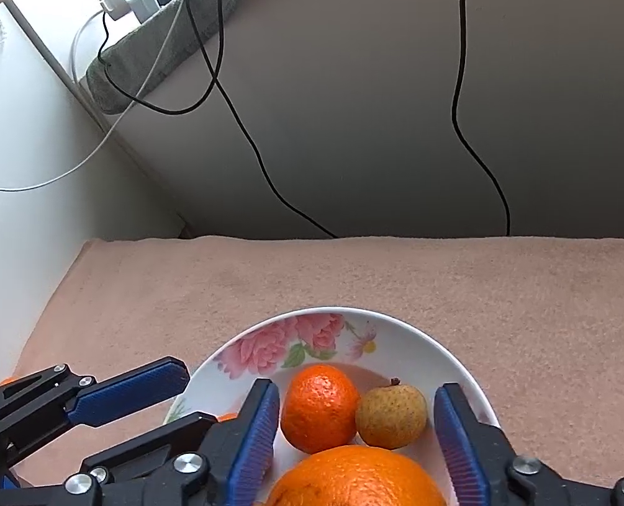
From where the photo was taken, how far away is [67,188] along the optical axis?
1.519 ft

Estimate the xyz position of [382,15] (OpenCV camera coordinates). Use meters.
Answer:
(0.047, -0.181, 0.244)

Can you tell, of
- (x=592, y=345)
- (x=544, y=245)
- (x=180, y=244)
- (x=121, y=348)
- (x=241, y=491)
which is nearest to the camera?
(x=241, y=491)

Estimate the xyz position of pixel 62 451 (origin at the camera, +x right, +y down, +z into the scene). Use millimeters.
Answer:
(-240, 172, 264)

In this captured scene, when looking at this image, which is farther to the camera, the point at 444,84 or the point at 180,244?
the point at 180,244

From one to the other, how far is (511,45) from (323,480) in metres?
0.289

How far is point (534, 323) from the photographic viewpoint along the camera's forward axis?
16.3cm

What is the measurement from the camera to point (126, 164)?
546 millimetres

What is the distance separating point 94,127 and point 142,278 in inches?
12.08

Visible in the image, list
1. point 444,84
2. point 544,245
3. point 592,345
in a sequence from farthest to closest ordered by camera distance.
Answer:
point 444,84 > point 544,245 > point 592,345

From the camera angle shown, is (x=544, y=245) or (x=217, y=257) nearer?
(x=544, y=245)

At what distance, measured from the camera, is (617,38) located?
172 mm

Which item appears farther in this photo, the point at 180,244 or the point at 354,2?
the point at 180,244

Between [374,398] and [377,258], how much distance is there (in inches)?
4.35

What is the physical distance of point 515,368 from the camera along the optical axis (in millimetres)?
155

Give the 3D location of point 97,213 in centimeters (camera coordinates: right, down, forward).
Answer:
(-32.3, -6.7, 50.9)

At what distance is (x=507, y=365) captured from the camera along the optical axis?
0.516 feet

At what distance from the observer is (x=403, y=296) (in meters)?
0.209

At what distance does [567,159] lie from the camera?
10.53 inches

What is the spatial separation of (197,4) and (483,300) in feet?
1.122

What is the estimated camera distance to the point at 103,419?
0.458ft

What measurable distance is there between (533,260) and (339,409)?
0.431ft

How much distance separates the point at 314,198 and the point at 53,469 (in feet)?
1.331
